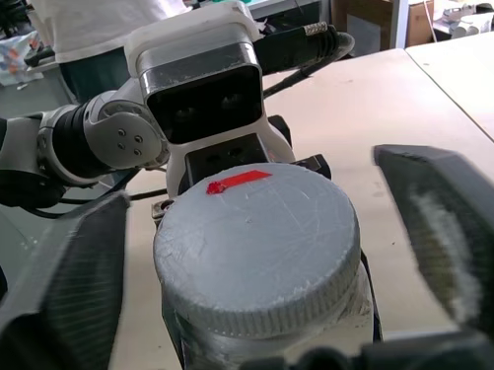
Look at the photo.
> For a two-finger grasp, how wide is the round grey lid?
About 0.045 m
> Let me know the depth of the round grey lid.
About 0.081 m
